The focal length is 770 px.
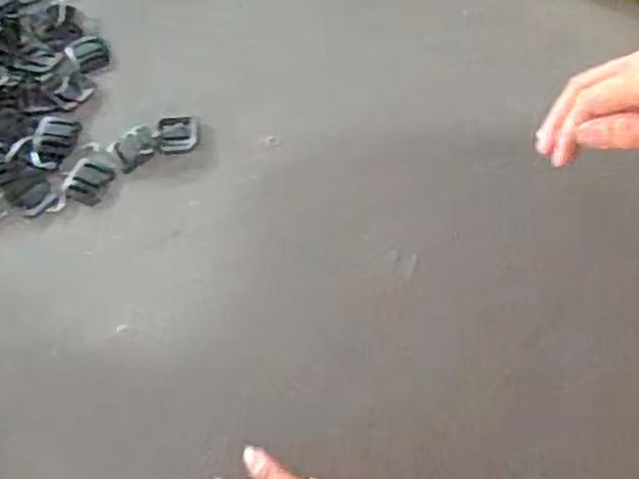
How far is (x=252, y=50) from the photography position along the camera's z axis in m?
0.627

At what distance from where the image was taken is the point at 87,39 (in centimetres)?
62.6

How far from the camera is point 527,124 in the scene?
59.7cm

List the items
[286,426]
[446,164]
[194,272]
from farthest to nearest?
[446,164] → [194,272] → [286,426]

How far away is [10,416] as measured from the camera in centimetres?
47.4

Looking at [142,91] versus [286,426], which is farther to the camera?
[142,91]

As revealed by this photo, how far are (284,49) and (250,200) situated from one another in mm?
156

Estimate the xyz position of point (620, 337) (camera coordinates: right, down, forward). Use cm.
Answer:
(19.4, 6.3, 51.5)

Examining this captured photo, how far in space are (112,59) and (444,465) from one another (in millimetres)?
405

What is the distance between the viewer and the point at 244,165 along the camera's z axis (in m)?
0.567

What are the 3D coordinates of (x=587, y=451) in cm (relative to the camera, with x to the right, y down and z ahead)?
(15.9, 12.6, 47.5)

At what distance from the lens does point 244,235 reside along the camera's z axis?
53.9 cm

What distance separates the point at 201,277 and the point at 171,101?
154mm

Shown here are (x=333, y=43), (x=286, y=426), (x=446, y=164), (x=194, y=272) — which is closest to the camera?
(x=286, y=426)

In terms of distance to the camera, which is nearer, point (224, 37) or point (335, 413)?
point (335, 413)

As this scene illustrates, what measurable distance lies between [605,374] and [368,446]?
158mm

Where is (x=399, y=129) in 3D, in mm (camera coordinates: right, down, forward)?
(62, -85, 595)

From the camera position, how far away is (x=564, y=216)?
0.559 meters

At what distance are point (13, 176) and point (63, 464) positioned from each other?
8.53 inches

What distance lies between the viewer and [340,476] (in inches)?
18.12

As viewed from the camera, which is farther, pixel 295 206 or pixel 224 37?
pixel 224 37

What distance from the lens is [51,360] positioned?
0.491 meters

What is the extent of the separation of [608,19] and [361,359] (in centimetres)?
37.1
